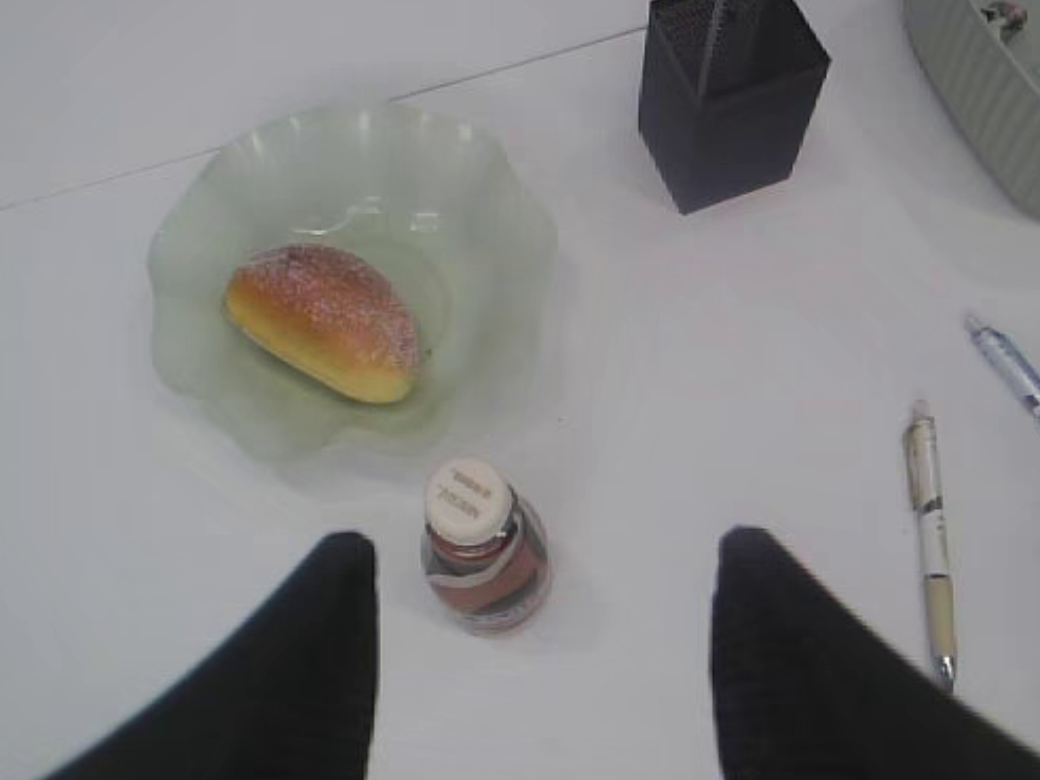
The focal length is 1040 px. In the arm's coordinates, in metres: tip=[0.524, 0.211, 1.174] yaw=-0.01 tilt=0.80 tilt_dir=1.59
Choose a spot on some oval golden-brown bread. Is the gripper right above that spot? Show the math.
Oval golden-brown bread: pixel (309, 303)
Going straight down, the gripper lands at: (559, 764)
Gap right in the picture ≈ -0.126 m
Gap up in the picture ≈ 0.215 m
Picture right, in the arm's axes = (cos(yaw), sin(yaw)) = (cos(-0.01), sin(-0.01)) = (1.000, -0.010)
Picture up, in the arm's axes = (-sin(yaw), cos(yaw)) = (0.010, 1.000)
Move = gap right × picture right + gap up × picture up = -0.126 × (1.000, -0.010) + 0.215 × (0.010, 1.000) = (-0.124, 0.216) m
New position = tip + move = (0.524, 0.211) + (-0.124, 0.216) = (0.400, 0.427) m
Length of the move = √((-0.124)² + 0.216²) = 0.249 m
Lined up (within 0.02 m)? 0.249 ≥ 0.02, so no
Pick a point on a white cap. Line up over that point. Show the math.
White cap: pixel (470, 497)
Going straight down, the gripper lands at: (559, 764)
Gap right in the picture ≈ -0.032 m
Gap up in the picture ≈ 0.084 m
Picture right, in the arm's axes = (cos(yaw), sin(yaw)) = (cos(-0.01), sin(-0.01)) = (1.000, -0.010)
Picture up, in the arm's axes = (-sin(yaw), cos(yaw)) = (0.010, 1.000)
Move = gap right × picture right + gap up × picture up = -0.032 × (1.000, -0.010) + 0.084 × (0.010, 1.000) = (-0.031, 0.084) m
New position = tip + move = (0.524, 0.211) + (-0.031, 0.084) = (0.493, 0.295) m
Length of the move = √((-0.031)² + 0.084²) = 0.090 m
Lined up before the move (within 0.02 m)? 0.090 ≥ 0.02, so no
